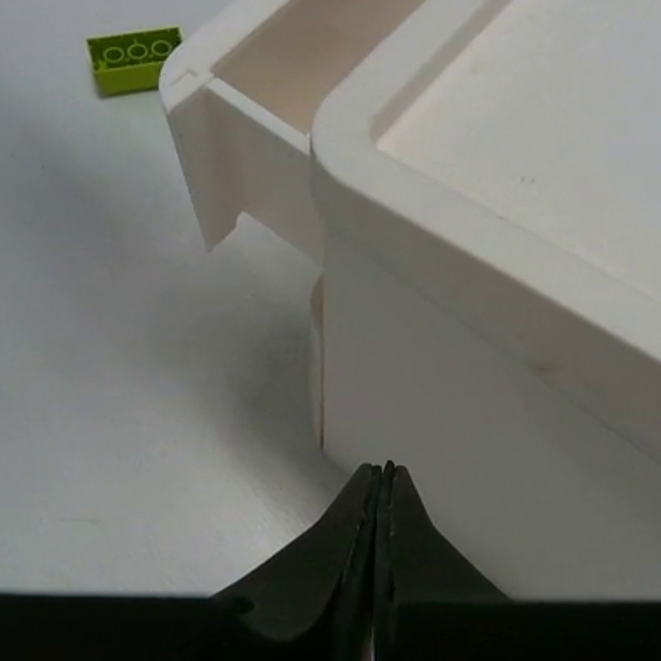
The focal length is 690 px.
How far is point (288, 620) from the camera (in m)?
0.070
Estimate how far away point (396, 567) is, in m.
0.090
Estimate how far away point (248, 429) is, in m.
0.407
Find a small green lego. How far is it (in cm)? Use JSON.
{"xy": [126, 60], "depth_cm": 48.0}
